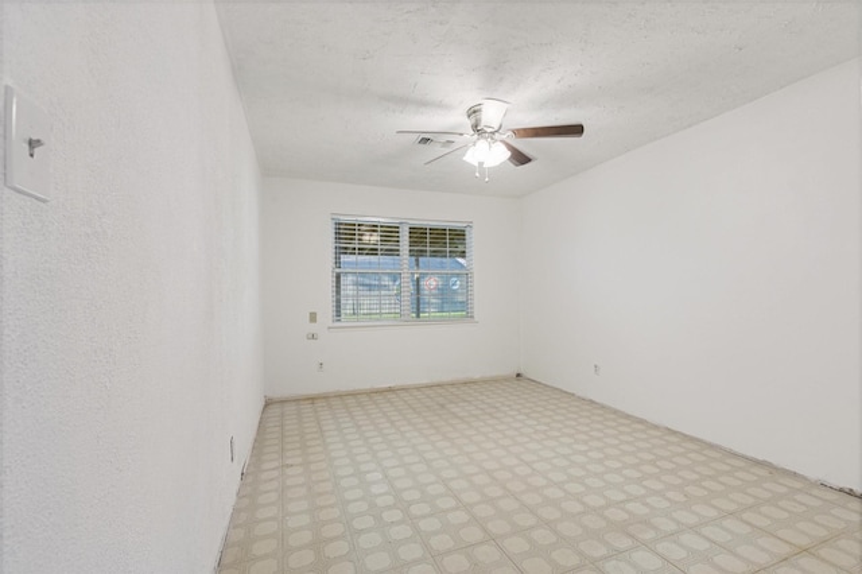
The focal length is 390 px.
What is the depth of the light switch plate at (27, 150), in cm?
47.3
